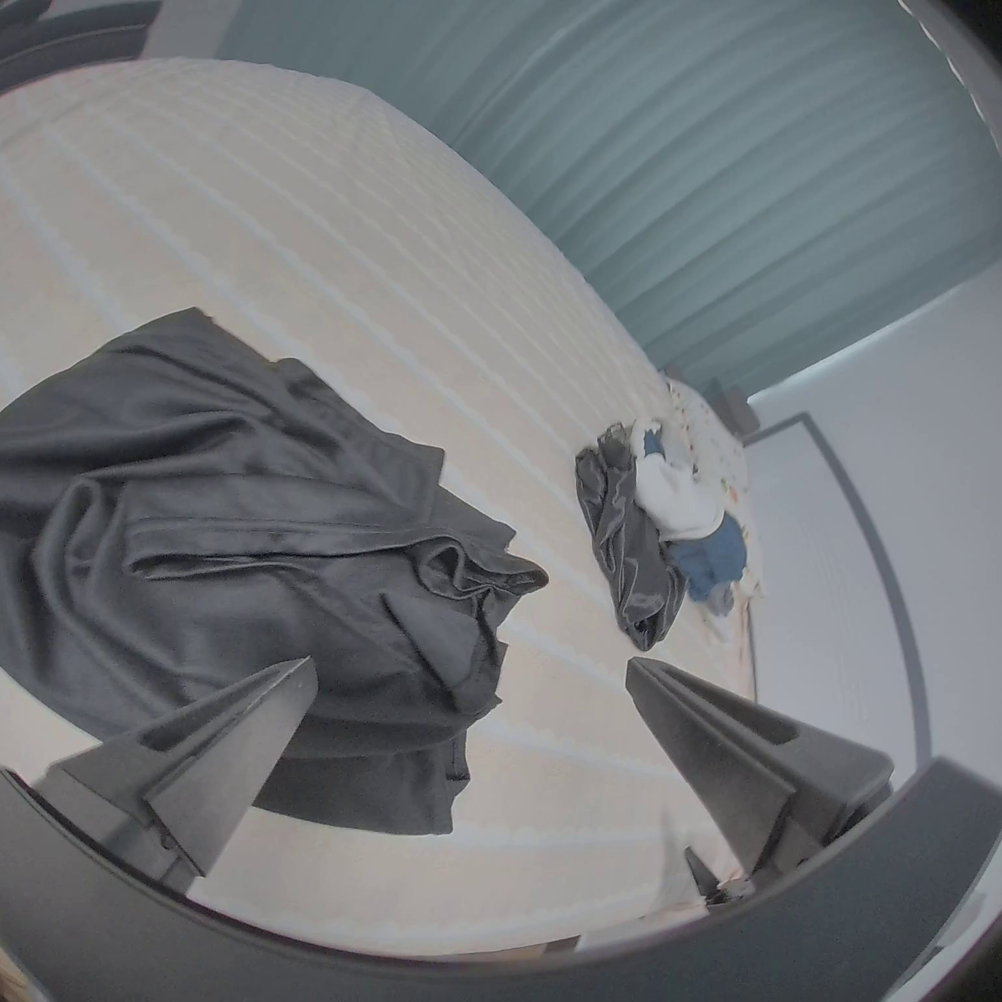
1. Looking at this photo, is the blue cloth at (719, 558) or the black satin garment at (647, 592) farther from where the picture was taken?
The blue cloth.
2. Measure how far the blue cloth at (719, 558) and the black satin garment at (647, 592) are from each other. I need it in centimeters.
23.2 cm.
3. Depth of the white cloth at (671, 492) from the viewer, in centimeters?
38.5 cm.
